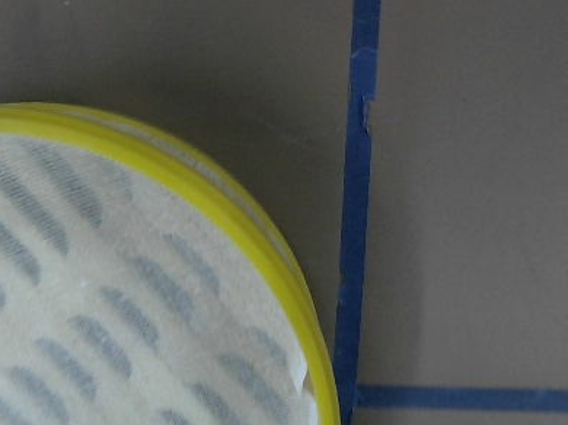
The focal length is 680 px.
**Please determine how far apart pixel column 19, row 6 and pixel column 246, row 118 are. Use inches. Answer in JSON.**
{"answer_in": 4}

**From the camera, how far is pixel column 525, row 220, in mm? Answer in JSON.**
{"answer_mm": 272}

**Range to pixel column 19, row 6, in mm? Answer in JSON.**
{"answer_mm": 246}

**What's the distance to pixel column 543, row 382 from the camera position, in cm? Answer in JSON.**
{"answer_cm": 28}

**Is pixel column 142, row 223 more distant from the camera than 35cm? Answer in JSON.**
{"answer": false}

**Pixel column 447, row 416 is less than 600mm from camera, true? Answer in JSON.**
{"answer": true}

